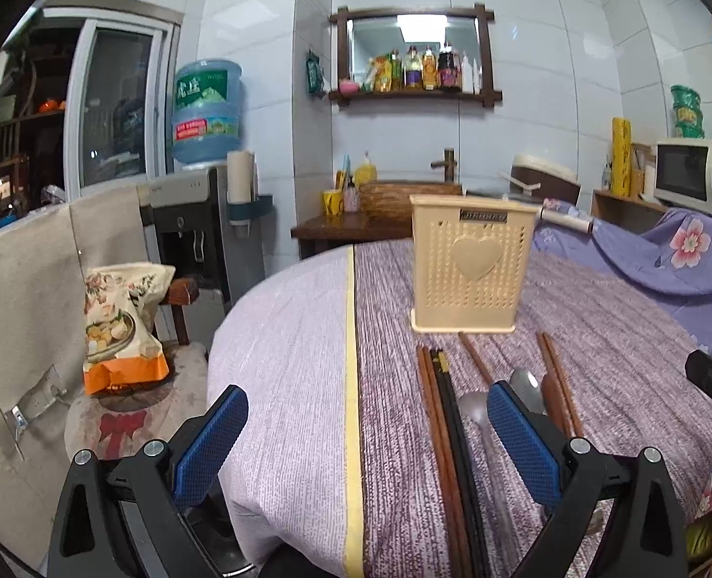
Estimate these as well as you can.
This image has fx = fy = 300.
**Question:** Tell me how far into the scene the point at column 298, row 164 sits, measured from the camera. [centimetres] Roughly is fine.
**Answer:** 102cm

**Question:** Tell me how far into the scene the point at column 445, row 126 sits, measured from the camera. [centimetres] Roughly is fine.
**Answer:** 115cm

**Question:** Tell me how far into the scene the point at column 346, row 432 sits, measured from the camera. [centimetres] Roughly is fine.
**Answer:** 21cm

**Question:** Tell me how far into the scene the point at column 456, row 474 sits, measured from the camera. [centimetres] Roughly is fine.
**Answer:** 17cm

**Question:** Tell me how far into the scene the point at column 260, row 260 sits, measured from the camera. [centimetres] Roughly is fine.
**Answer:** 114cm

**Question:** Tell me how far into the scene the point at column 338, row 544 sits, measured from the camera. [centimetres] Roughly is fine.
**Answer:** 13cm

